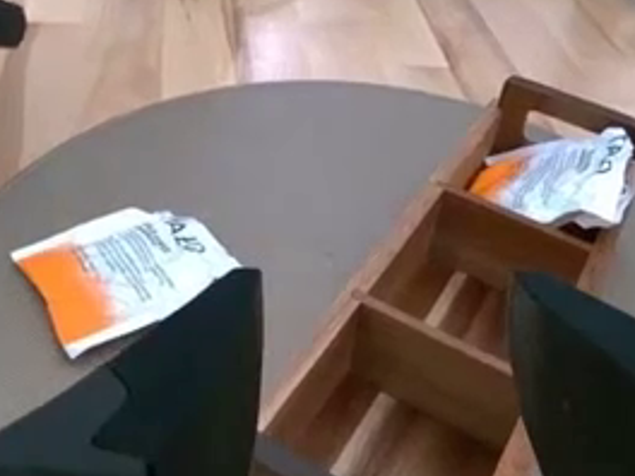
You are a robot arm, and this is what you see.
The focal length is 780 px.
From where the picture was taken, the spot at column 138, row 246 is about 0.340 m away.
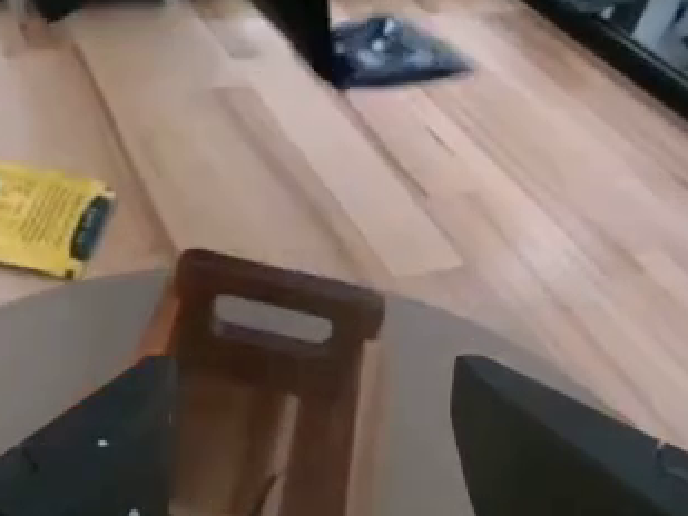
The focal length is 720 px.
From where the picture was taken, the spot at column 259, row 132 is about 0.411 m away.
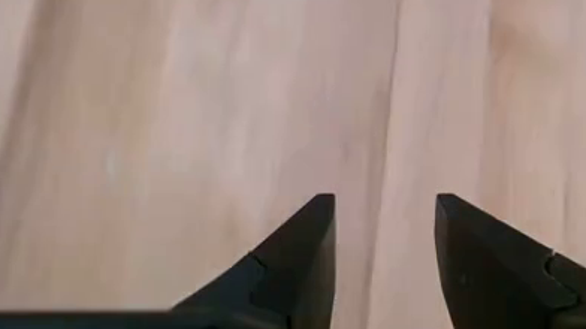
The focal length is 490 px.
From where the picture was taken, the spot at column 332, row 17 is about 0.205 m away.
